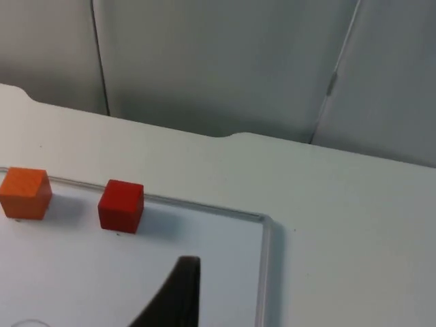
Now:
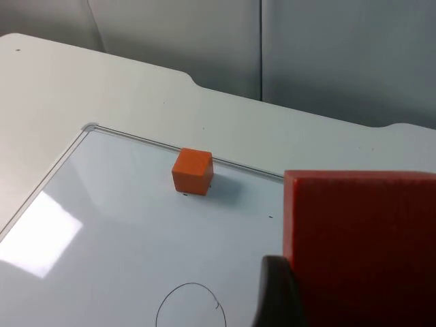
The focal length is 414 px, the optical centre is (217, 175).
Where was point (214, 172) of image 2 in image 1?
[53, 192]
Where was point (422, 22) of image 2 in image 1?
[247, 35]
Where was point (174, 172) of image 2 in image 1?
[1, 195]
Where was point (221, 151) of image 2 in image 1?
[62, 169]
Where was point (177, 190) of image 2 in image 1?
[8, 216]
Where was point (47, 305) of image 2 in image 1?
out of view
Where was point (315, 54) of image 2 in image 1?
[156, 67]
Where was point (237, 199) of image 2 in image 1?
[80, 220]
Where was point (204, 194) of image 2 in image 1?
[41, 218]
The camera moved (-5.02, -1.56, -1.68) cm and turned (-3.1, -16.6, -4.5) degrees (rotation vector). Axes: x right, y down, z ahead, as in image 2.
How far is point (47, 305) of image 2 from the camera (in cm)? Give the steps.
Same point in image 1: out of view, so can't triangulate
Depth by eye ~ 55.8 cm
